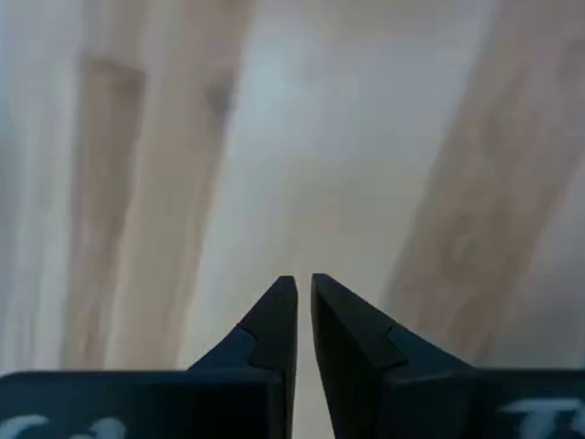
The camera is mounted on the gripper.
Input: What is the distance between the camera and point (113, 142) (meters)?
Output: Its depth is about 0.173 m.
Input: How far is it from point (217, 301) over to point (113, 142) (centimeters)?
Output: 8.6 cm
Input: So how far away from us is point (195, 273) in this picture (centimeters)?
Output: Close to 17.8 cm.
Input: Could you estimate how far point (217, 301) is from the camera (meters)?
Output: Approximately 0.179 m.
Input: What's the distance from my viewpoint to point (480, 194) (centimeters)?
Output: 15.4 cm from the camera.
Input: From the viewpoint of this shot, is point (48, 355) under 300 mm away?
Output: yes
